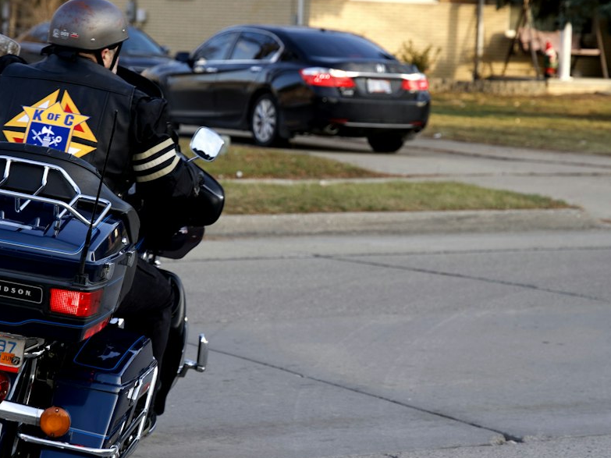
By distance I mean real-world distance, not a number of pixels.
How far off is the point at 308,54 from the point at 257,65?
2.67 feet

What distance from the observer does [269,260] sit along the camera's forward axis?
35.4 feet

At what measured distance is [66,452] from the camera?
4.09 meters

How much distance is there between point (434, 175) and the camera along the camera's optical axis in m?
16.1

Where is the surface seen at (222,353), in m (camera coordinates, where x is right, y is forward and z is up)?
(-0.45, 7.54, -0.67)

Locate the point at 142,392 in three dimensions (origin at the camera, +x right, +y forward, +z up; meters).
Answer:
(-0.53, 4.55, -0.53)

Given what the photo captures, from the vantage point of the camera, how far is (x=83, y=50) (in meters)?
4.56

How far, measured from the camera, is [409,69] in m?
18.5

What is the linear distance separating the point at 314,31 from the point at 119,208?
15.0 m

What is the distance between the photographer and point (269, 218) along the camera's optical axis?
1241 cm

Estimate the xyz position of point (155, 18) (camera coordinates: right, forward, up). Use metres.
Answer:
(-3.80, 35.64, 5.34)

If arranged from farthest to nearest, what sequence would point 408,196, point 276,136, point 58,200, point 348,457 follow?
point 276,136
point 408,196
point 348,457
point 58,200

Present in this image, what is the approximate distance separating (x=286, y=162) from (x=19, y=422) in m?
11.7

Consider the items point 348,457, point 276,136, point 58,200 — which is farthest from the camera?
point 276,136

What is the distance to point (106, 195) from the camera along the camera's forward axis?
4.29 metres

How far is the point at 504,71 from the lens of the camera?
3503cm

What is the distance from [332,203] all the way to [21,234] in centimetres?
921

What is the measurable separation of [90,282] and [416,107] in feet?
47.7

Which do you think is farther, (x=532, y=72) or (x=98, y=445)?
(x=532, y=72)

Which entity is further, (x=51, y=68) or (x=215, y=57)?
(x=215, y=57)

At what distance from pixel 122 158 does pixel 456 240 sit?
814 centimetres

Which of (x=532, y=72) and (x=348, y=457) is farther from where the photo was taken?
(x=532, y=72)

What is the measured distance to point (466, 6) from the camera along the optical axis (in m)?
34.2
